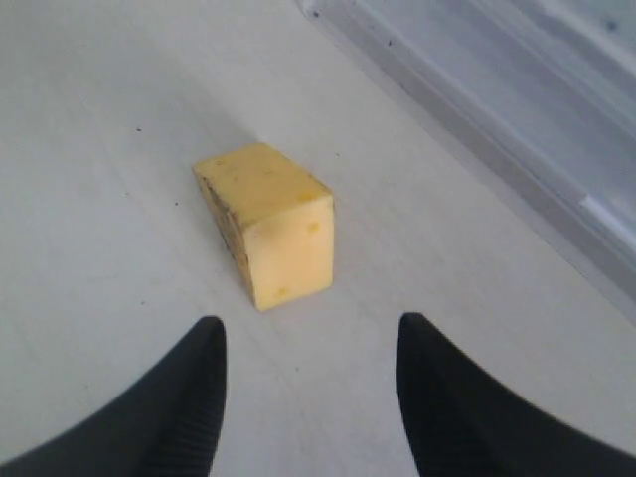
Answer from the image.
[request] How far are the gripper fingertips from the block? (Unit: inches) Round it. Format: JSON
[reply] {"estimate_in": 2}
